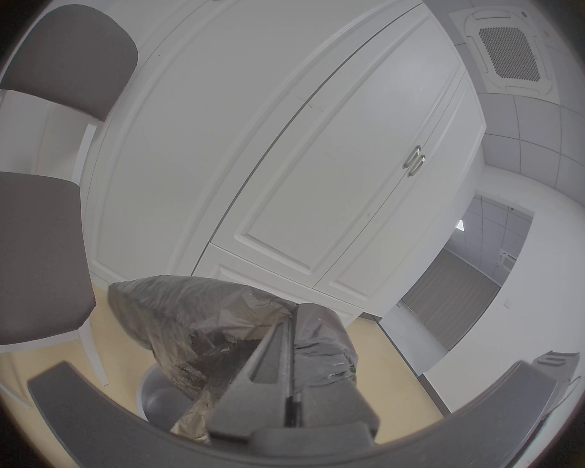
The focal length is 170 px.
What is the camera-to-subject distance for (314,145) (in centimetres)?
39.0

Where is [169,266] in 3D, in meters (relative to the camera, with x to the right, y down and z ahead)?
(-0.372, 0.099, 0.425)

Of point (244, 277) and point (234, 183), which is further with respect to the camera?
point (244, 277)

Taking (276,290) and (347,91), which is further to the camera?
(276,290)

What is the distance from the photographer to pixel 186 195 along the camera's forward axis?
0.361 m

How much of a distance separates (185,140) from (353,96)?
43.8 centimetres

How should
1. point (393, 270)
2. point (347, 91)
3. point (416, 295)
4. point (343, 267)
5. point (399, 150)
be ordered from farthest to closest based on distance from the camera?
point (416, 295) > point (393, 270) > point (343, 267) > point (399, 150) > point (347, 91)

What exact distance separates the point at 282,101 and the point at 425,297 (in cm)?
684.5

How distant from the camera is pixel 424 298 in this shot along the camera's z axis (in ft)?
15.197

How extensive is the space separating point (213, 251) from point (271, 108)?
400 mm

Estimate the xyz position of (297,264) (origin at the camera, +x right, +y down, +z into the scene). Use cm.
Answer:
(1.7, 10.1, 54.0)

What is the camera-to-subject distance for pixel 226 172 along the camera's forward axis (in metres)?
0.366

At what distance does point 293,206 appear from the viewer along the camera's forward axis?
44.8 centimetres

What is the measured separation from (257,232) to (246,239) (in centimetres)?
3.8

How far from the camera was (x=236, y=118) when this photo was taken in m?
0.319

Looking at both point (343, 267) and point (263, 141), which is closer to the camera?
point (263, 141)

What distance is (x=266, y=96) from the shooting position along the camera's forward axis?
0.311 m

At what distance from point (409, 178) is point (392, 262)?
37.3 centimetres

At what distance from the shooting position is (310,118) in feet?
1.171

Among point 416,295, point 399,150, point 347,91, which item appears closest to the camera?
point 347,91

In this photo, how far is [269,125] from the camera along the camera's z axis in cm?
34.4

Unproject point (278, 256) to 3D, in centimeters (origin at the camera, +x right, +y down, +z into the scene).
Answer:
(-4.3, 6.8, 50.6)

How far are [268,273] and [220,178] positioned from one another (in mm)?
316
